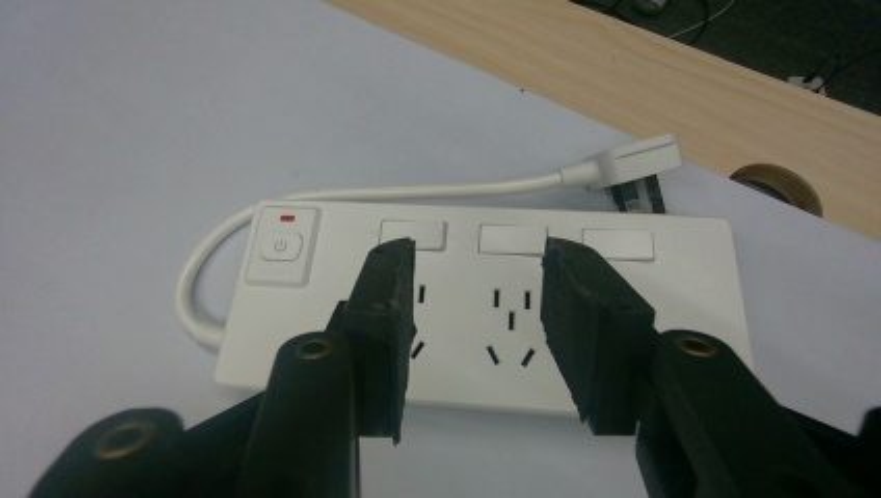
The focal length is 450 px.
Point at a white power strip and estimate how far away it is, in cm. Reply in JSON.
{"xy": [481, 364], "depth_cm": 17.5}
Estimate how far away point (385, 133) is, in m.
0.252
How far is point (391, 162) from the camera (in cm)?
24.4
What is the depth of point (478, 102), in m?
0.255
